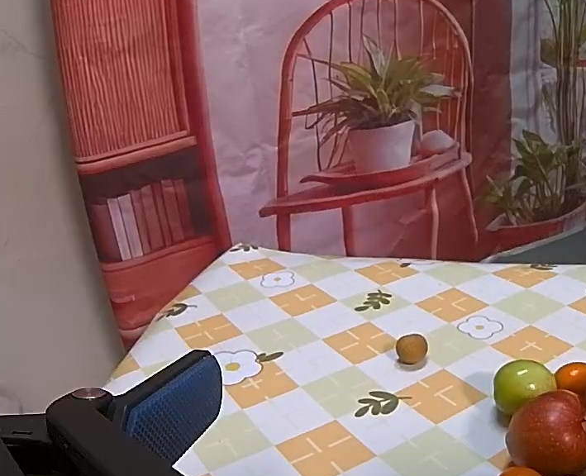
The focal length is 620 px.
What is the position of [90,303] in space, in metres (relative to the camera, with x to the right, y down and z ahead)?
(-0.431, 0.138, 1.255)

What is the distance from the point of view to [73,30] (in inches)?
31.95

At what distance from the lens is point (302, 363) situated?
1.825 ft

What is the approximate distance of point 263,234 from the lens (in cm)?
105.4

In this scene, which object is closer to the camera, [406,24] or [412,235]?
[406,24]

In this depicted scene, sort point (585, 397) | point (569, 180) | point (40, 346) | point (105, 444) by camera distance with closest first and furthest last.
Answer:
point (105, 444) → point (585, 397) → point (40, 346) → point (569, 180)

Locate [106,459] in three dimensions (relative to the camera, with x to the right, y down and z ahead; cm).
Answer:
(-2.8, 3.1, 8.2)

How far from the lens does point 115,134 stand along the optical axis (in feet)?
2.906

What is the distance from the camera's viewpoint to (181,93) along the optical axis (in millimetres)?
911

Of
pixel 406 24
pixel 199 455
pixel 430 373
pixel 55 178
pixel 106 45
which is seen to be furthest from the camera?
pixel 55 178

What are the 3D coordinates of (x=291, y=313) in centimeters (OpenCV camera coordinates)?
(-0.3, 7.8, 64.3)

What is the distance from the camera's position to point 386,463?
424mm

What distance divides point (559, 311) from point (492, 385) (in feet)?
0.470

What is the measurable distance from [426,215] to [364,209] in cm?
14.8

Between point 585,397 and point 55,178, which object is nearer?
point 585,397

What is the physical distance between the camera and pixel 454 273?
0.683 m

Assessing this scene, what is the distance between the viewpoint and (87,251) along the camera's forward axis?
1.217m

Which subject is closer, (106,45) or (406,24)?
(106,45)

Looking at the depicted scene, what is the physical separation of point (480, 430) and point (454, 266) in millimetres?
297

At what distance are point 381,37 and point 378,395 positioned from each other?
28.24 inches

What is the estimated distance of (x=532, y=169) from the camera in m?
1.290

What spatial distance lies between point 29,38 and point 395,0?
2.230 ft

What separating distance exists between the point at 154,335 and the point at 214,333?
6.7cm
